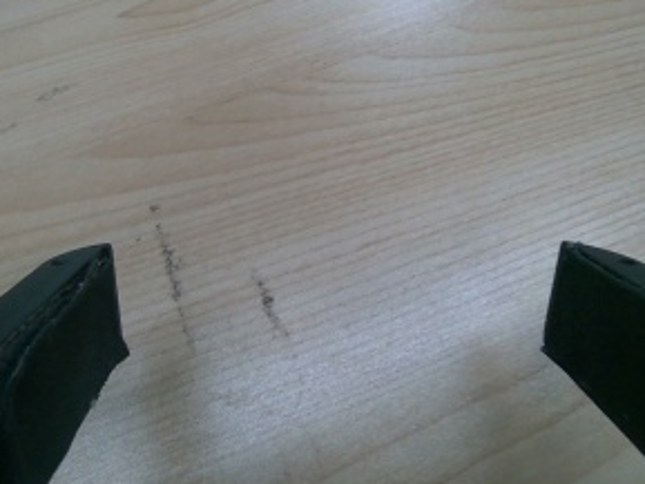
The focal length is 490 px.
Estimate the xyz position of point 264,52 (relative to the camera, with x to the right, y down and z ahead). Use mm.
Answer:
(-19, -63, 158)

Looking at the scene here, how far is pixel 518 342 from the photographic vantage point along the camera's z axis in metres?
0.12

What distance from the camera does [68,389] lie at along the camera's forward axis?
7.1 centimetres

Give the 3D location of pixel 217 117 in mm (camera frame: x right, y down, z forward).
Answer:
(-32, -38, 146)

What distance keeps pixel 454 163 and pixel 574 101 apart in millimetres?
45

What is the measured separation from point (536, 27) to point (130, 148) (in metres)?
0.14

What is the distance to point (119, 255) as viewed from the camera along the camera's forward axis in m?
0.12

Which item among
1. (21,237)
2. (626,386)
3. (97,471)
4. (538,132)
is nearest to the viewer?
(626,386)

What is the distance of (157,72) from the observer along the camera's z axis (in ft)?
0.50

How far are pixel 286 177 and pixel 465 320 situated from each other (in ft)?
0.20

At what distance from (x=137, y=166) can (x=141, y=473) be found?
0.08 m

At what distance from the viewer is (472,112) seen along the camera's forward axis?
149 mm

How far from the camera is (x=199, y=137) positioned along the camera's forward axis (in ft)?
0.47

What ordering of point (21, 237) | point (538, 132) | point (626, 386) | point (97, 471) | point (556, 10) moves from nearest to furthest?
point (626, 386) → point (97, 471) → point (21, 237) → point (538, 132) → point (556, 10)

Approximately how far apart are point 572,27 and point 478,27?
0.03m

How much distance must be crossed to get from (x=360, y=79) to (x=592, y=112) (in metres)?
0.07

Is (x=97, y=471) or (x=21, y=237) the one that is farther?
(x=21, y=237)

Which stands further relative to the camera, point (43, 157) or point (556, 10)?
point (556, 10)

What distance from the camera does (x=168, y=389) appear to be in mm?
111

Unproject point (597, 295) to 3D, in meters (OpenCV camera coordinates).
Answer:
(0.045, 0.009, 0.084)

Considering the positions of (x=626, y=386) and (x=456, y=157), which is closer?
(x=626, y=386)

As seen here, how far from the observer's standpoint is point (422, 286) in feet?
0.41

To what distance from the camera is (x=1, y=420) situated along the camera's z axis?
5.6 centimetres
